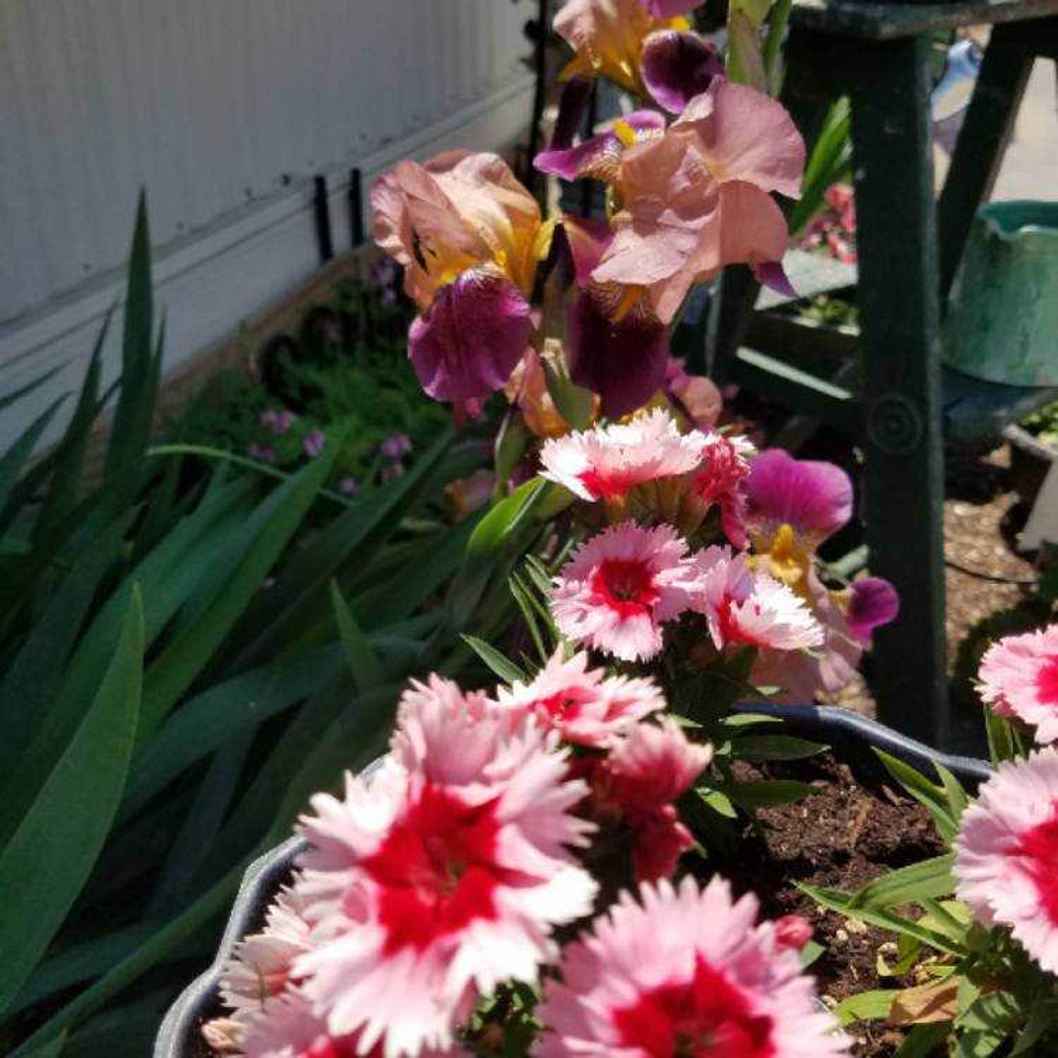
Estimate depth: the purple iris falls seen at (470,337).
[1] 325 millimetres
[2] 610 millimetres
[2]
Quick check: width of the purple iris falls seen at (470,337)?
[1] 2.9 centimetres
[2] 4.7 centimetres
[2]
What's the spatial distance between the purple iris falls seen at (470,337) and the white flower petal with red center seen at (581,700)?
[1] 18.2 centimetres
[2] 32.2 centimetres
[1]
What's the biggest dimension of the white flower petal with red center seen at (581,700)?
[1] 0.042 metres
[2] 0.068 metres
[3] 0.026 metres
[1]
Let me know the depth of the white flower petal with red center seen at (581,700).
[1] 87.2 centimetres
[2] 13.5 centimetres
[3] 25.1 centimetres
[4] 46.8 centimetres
[4]
